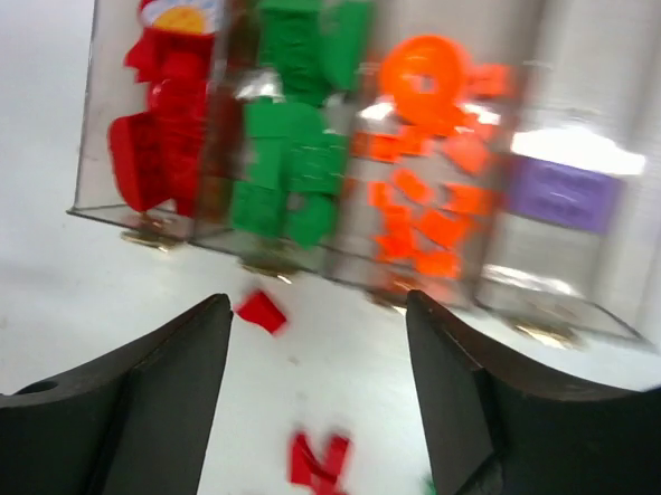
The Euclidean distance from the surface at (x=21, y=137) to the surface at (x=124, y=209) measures 102 mm.
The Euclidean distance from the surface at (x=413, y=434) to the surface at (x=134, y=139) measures 265 mm.
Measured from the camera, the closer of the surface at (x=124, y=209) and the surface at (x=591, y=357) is the surface at (x=591, y=357).
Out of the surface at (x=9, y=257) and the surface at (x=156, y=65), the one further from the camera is the surface at (x=9, y=257).
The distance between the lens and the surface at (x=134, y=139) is 268 mm.
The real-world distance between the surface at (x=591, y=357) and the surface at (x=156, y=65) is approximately 327 mm.
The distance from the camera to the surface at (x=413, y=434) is 303 mm.
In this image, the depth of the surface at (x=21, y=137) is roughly 338 mm.
